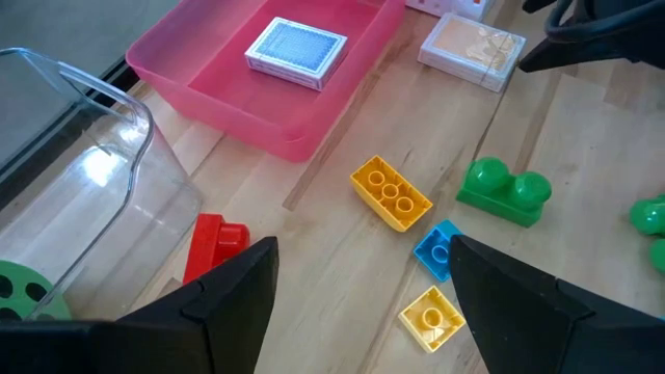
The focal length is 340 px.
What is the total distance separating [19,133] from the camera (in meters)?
0.306

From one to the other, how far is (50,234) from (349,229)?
0.264m

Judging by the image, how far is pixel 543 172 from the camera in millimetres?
297

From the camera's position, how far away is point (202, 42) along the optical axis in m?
0.391

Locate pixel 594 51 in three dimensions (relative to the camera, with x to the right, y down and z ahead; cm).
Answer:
(18.8, -10.0, 24.1)

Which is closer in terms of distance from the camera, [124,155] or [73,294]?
[73,294]

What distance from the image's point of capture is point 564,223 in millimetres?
275

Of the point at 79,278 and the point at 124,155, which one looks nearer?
the point at 79,278

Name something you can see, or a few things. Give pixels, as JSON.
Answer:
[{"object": "clear container", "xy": [73, 165]}]

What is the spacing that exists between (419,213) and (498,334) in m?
0.193

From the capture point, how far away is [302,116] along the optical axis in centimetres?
33.8

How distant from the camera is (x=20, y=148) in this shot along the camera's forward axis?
314 mm

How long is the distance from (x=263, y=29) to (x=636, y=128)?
0.401 m

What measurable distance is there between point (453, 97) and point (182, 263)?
0.298 m

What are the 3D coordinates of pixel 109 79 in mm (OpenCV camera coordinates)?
(-239, -117, 353)

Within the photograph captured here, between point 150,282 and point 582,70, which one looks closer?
point 150,282

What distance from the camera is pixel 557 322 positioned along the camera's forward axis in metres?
0.062

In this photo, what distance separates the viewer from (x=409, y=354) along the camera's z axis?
0.238 metres
